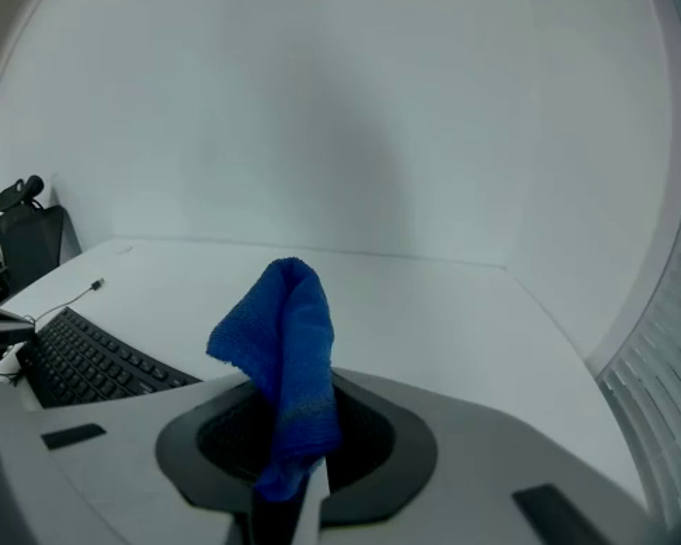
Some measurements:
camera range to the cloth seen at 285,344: 9.6 centimetres
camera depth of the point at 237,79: 27.4 centimetres
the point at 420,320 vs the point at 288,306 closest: The point at 288,306
